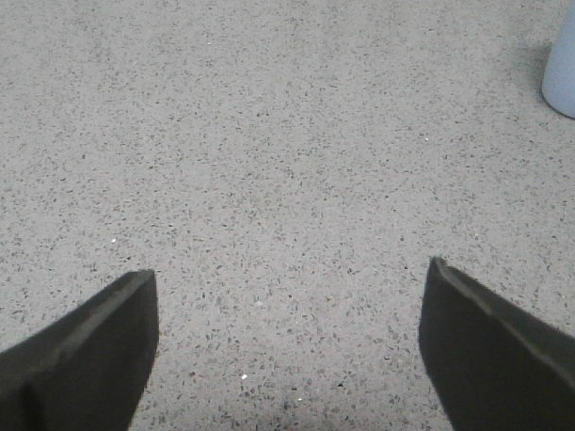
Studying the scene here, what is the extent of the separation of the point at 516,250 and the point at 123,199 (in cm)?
24.9

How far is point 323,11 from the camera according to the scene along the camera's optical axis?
42.6 cm

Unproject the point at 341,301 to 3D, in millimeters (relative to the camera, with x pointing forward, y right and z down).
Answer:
(265, 30, 49)

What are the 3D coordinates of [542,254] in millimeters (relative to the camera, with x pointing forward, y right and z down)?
(285, 155, 24)

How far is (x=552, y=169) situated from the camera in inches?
12.74

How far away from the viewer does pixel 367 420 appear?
0.23 meters

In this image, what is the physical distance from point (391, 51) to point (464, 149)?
0.392ft

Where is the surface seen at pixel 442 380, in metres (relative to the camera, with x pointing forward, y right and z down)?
(0.103, 0.034, 0.036)

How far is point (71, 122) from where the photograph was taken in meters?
0.34

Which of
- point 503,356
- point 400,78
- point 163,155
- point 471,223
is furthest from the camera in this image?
point 400,78

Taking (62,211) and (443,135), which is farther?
(443,135)

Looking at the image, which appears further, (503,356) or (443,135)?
(443,135)

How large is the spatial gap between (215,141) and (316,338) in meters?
0.16

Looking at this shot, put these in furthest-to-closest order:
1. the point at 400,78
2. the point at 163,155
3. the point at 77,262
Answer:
the point at 400,78, the point at 163,155, the point at 77,262

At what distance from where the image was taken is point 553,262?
0.28 meters

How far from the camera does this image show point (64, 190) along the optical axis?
0.999ft

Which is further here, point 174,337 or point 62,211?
point 62,211

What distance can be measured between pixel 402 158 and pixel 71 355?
0.930ft

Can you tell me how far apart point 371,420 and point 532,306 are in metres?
0.11

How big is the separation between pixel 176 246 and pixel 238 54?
19.0 cm

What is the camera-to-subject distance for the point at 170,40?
39.6 centimetres

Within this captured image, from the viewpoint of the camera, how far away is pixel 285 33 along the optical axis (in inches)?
15.98

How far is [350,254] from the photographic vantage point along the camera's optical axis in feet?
0.93
